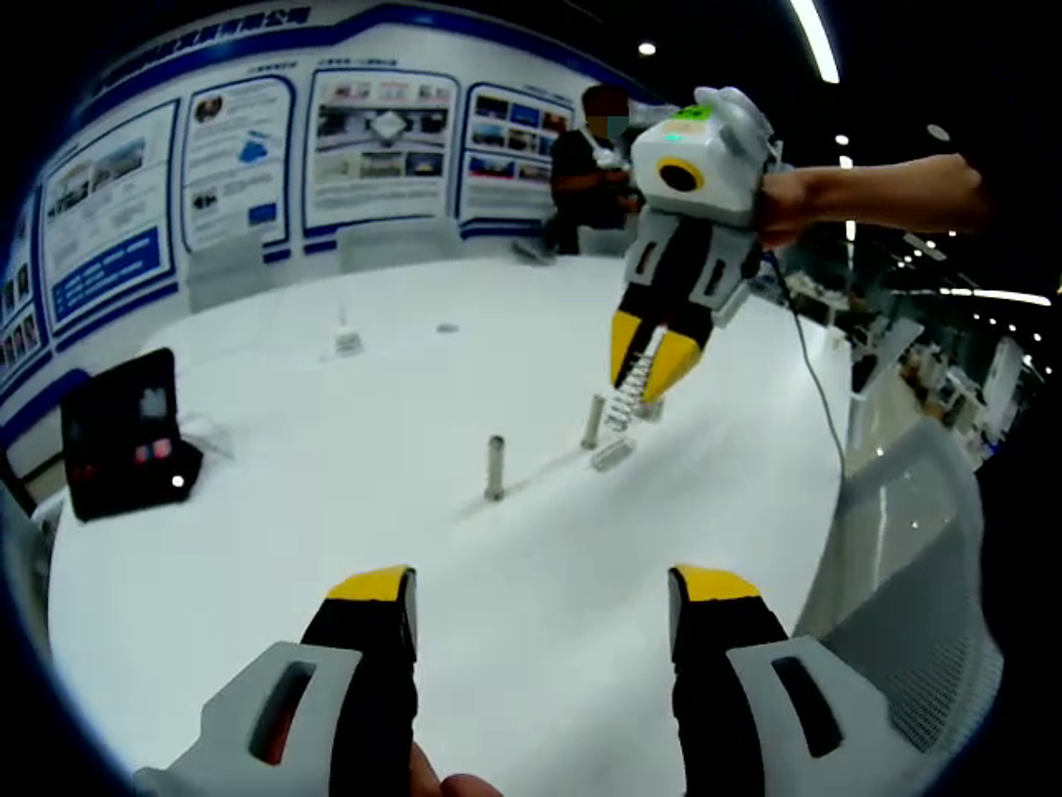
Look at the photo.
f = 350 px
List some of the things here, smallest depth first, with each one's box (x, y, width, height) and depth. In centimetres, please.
- small metal cylinder: [485, 435, 19, 66]; 26.9 cm
- small metal cylinder: [591, 437, 43, 35]; 33.5 cm
- small metal cylinder: [581, 394, 25, 56]; 33.7 cm
- small metal cylinder: [634, 398, 30, 25]; 40.0 cm
- white chair: [337, 218, 126, 56]; 90.6 cm
- wall poster: [458, 83, 116, 138]; 194.4 cm

